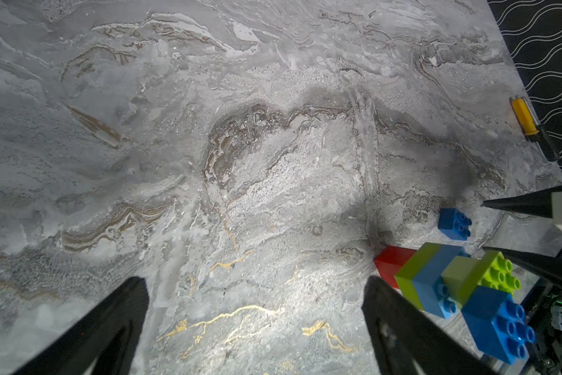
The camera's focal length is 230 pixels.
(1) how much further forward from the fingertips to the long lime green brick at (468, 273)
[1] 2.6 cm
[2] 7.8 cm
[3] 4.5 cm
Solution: 2
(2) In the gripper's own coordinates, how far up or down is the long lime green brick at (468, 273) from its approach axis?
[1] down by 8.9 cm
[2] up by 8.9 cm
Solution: 1
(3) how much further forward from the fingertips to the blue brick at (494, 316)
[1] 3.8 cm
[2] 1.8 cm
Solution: 1
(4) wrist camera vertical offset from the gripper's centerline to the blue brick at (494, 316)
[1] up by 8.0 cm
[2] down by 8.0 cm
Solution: 2
